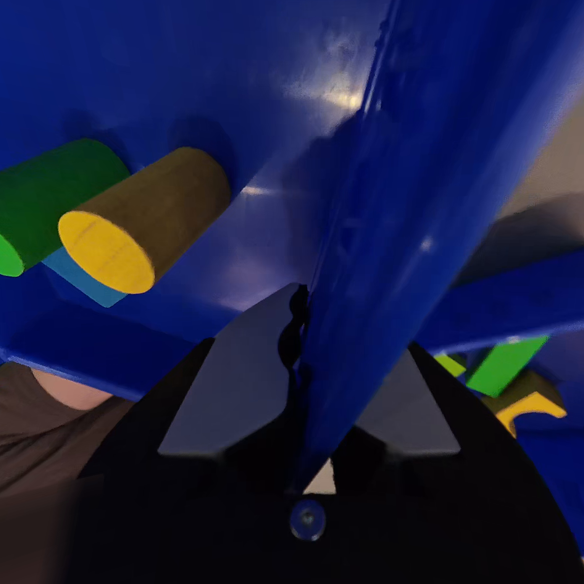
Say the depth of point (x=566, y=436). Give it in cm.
about 27.2 cm
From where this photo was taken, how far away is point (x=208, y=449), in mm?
about 65 mm
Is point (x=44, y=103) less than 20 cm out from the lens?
yes
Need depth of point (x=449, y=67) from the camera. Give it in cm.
about 4.1 cm
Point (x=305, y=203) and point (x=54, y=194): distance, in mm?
about 93 mm
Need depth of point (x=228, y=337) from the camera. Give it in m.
about 0.098 m
